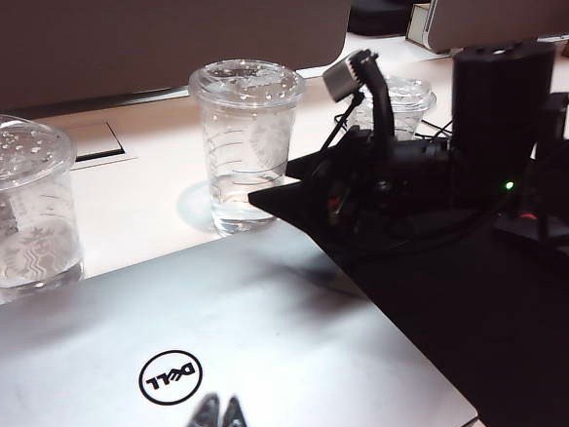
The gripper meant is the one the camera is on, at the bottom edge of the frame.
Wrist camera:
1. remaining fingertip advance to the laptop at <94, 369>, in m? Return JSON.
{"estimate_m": 0.15}
